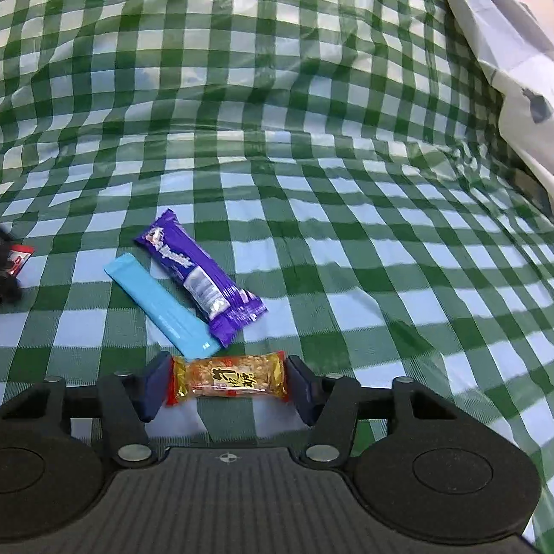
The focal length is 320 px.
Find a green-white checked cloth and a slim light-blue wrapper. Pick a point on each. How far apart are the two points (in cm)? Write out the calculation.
Green-white checked cloth: at (325, 145), depth ≈ 37.3 cm
Slim light-blue wrapper: at (179, 324), depth ≈ 18.1 cm
Gap across the image ≈ 25.6 cm
Depth gap = 37.3 − 18.1 = 19.2 cm
Distance = √(gap across the image² + depth gap²) = √(25.6² + 19.2²) = 32.0 cm
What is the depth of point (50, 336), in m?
0.174
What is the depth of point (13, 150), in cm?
34.0
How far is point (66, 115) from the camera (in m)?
0.344
